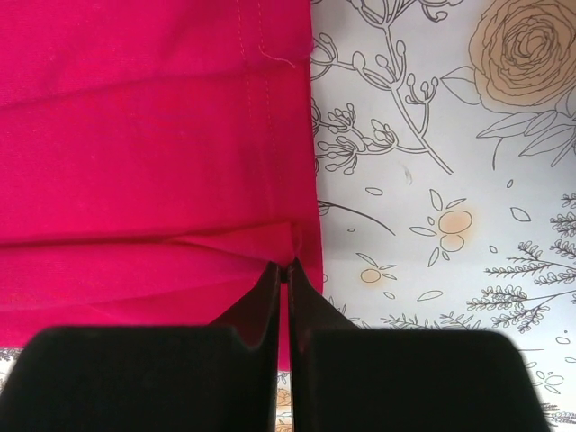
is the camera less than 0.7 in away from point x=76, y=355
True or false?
False
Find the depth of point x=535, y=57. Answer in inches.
Roughly 4.3 in
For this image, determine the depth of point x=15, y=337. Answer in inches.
Roughly 8.3 in
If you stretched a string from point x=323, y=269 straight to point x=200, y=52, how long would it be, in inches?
Roughly 3.9 in
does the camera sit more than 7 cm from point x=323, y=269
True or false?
True
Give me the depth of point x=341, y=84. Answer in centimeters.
Roughly 12.0 cm
